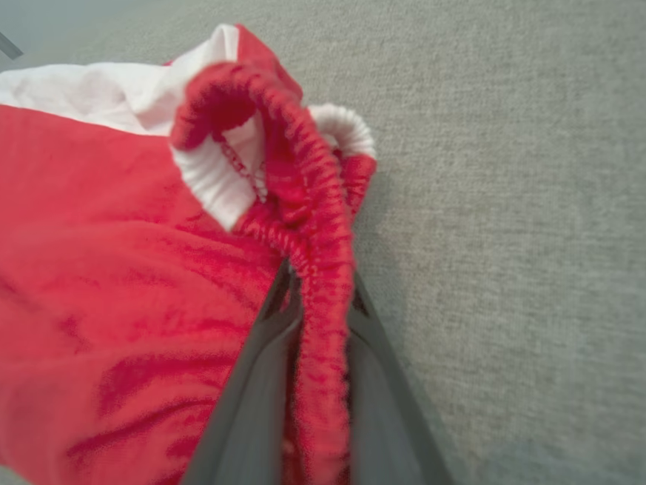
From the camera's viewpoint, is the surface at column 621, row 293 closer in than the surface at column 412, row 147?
Yes

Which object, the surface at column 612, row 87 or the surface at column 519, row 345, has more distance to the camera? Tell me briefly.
The farther one is the surface at column 612, row 87.

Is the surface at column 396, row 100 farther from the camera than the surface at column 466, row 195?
Yes

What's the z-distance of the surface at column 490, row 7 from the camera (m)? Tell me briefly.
Somewhere near 0.14 metres.

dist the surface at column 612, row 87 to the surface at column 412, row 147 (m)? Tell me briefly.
Around 0.06 metres, point to point.

